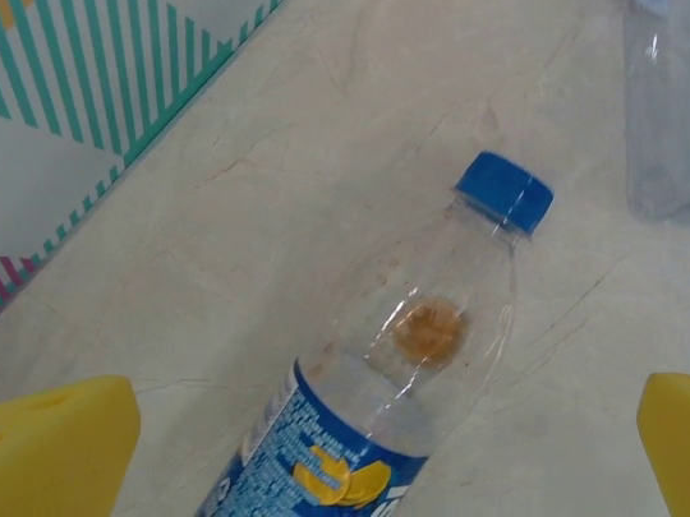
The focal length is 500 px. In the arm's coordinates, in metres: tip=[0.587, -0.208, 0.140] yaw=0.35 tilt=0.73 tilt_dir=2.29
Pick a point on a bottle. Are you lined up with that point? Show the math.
Bottle: pixel (367, 405)
Spot straight below the gripper: (474, 359)
Gap right in the image ≈ -0.026 m
Gap up in the image ≈ -0.011 m
Image right, in the arm's axes = (cos(yaw), sin(yaw)) = (cos(0.35), sin(0.35)) = (0.939, 0.343)
Image up, in the arm's axes = (-sin(yaw), cos(yaw)) = (-0.343, 0.939)
Move = gap right × image right + gap up × image up = -0.026 × (0.939, 0.343) + (-0.011) × (-0.343, 0.939) = (-0.021, -0.019) m
New position = tip + move = (0.587, -0.208) + (-0.021, -0.019) = (0.566, -0.227) m
Length of the move = √((-0.021)² + (-0.019)²) = 0.028 m
Lined up (within 0.02 m)? 0.028 ≥ 0.02, so no
